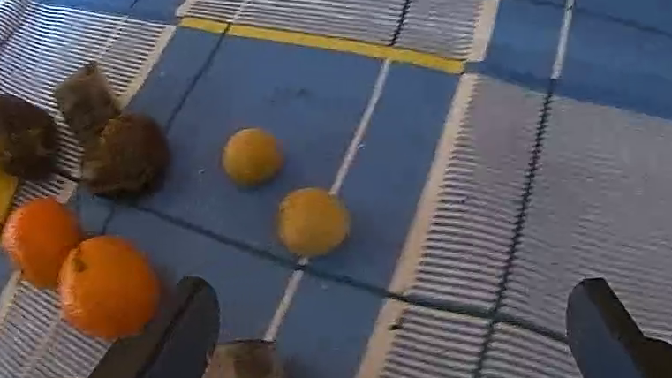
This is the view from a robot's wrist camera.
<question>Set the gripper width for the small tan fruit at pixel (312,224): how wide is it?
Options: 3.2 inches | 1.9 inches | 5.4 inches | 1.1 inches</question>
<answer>1.1 inches</answer>
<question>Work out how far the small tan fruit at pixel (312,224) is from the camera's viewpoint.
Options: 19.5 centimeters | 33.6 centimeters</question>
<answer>19.5 centimeters</answer>
